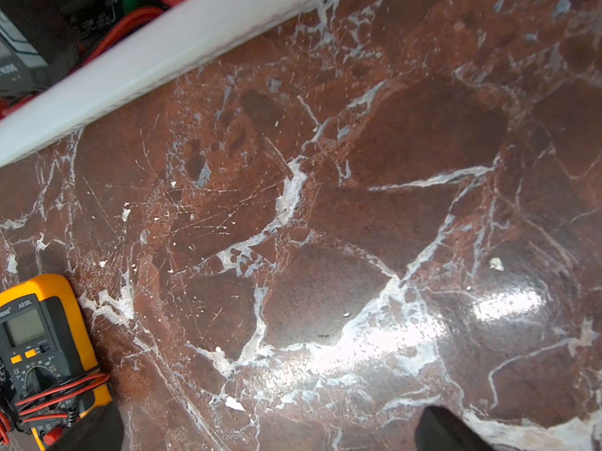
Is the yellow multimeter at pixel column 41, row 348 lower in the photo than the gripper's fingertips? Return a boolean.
false
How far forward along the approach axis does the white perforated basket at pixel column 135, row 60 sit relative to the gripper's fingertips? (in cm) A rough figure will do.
4 cm
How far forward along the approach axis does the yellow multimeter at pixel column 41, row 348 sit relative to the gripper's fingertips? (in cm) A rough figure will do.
13 cm
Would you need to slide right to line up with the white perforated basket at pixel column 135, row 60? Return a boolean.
false
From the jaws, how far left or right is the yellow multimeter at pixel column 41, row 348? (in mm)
left: 186 mm
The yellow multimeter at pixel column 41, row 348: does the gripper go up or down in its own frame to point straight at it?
down
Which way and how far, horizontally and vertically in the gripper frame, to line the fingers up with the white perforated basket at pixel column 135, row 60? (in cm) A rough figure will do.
left: 4 cm / up: 9 cm
